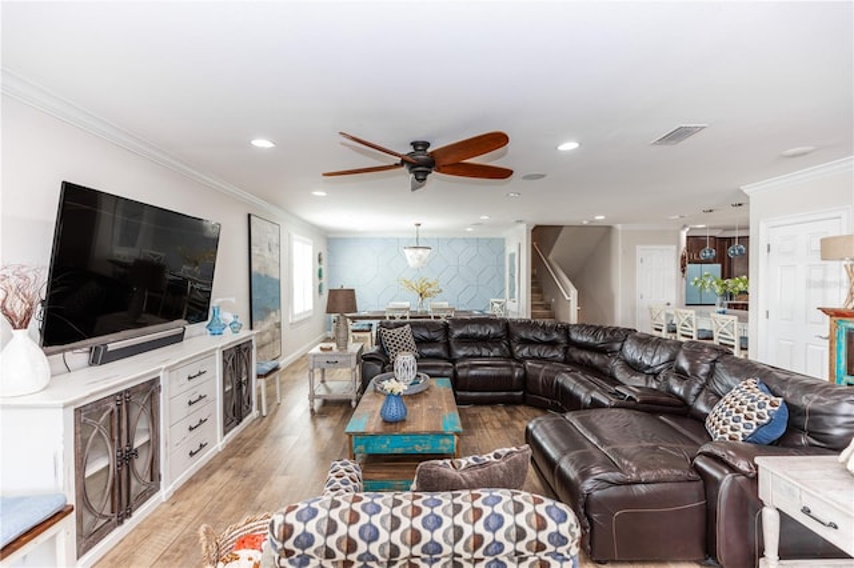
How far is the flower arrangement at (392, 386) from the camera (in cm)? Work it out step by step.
Edges: (379, 385), (406, 387)
Physical size ≈ 21.1 cm
Apparent size = √((406 − 379)² + (387 − 385)²) = 27 px
Focal length ≈ 390 px
Depth = focal length × physical size ÷ apparent size = 390 × 21.1 ÷ 27 = 304.8 cm
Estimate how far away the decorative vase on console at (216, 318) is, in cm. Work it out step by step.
Edges: (219, 305), (210, 335)
Physical size ≈ 30.5 cm
Apparent size = √((219 − 210)² + (335 − 305)²) = 31 px
Depth = focal length × physical size ÷ apparent size = 390 × 30.5 ÷ 31 = 383.7 cm
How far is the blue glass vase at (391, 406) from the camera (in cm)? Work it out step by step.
Edges: (393, 394), (393, 423)
Physical size ≈ 21.5 cm
Apparent size = 423 − 394 = 29 px
Depth = focal length × physical size ÷ apparent size = 390 × 21.5 ÷ 29 = 289.1 cm
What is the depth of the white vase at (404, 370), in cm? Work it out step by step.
Edges: (405, 351), (405, 386)
Physical size ≈ 32.2 cm
Apparent size = 386 − 351 = 35 px
Depth = focal length × physical size ÷ apparent size = 390 × 32.2 ÷ 35 = 358.8 cm
